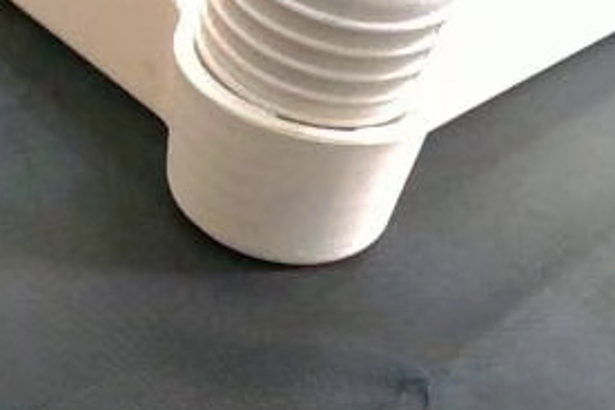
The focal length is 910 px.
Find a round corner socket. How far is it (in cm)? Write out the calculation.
Position in the image: (290, 183)
Endpoints: (166, 112), (390, 212)
Apparent size = √((390 − 166)² + (212 − 112)²) = 245 px
True size ≈ 5.6 cm
Depth = focal length × true size / apparent size = 910 × 5.6 / 245 = 20.8 cm
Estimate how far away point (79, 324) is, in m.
0.195
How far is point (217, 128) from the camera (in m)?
0.188
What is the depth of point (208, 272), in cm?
21.3
